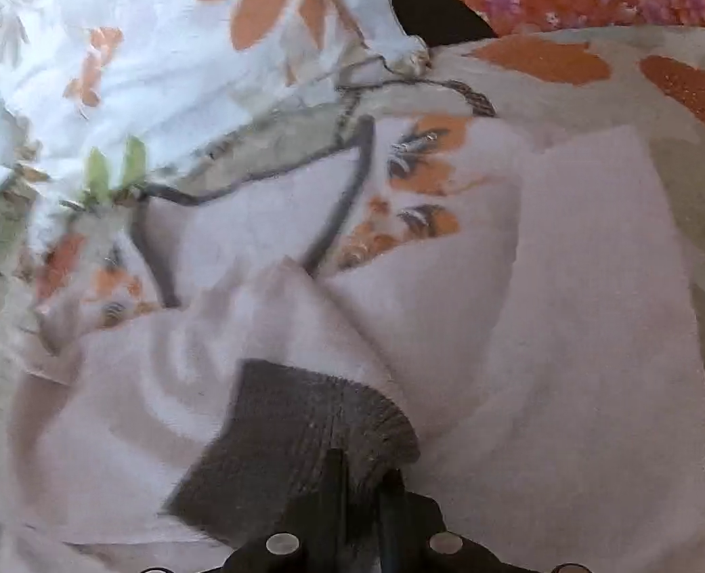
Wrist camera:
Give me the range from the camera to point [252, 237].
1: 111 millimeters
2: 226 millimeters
2
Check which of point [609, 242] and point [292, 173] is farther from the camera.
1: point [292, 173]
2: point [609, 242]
1
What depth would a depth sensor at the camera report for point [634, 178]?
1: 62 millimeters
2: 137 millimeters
2
